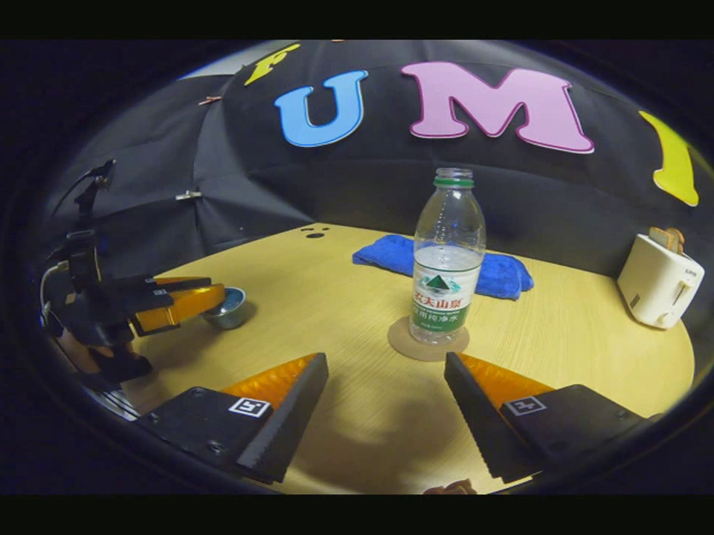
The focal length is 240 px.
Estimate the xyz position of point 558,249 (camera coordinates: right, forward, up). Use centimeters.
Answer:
(43.9, 37.6, 5.0)

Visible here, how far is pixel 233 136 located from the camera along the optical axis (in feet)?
1.782

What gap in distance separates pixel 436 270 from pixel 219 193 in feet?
2.570

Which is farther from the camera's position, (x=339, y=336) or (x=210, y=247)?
(x=210, y=247)

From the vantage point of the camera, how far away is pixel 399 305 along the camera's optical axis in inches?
12.89

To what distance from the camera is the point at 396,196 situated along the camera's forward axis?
534 mm

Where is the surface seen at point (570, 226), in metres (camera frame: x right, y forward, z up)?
(0.436, 0.330, 0.104)

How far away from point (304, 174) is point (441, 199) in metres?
0.557

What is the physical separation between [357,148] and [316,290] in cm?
38.5

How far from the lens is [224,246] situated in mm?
805

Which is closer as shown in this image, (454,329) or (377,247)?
(454,329)

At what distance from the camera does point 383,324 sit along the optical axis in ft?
0.954

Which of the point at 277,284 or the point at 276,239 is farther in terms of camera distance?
the point at 276,239

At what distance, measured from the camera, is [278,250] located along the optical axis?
0.552 metres

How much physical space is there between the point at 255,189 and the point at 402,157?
470mm

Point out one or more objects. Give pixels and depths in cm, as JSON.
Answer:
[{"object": "coaster", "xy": [427, 351], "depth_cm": 23.5}]

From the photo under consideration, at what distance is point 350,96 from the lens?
15.74 inches

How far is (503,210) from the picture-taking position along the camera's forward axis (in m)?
0.406
